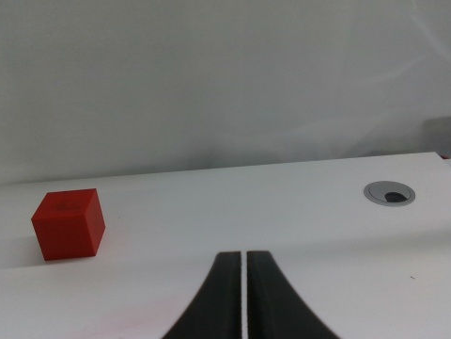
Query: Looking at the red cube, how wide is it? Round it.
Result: 0.07 m
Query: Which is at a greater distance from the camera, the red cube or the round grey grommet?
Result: The round grey grommet
